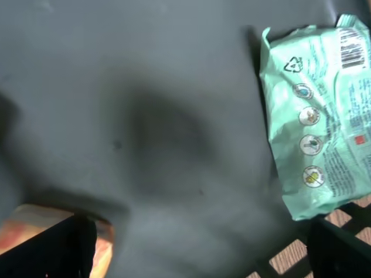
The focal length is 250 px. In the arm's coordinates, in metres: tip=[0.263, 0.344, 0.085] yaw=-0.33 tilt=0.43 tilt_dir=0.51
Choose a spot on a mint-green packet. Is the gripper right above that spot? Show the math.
Mint-green packet: at (321, 116)
Spot straight below the gripper: (166, 180)
Gap right in the picture: about 0.090 m
Gap up in the picture: about 0.040 m
Picture right, in the arm's axes = (cos(yaw), sin(yaw)) = (cos(-0.33), sin(-0.33)) = (0.946, -0.324)
Picture up, in the arm's axes = (-sin(yaw), cos(yaw)) = (0.324, 0.946)
Move = gap right * picture right + gap up * picture up = 0.090 * (0.946, -0.324) + 0.040 * (0.324, 0.946) = (0.098, 0.009) m
Target = tip + move = (0.263, 0.344) + (0.098, 0.009) = (0.361, 0.353) m
Distance to move = sqrt(0.098^2 + 0.009^2) = 0.098 m
Lined up (within 0.02 m)? 0.098 >= 0.02, so no
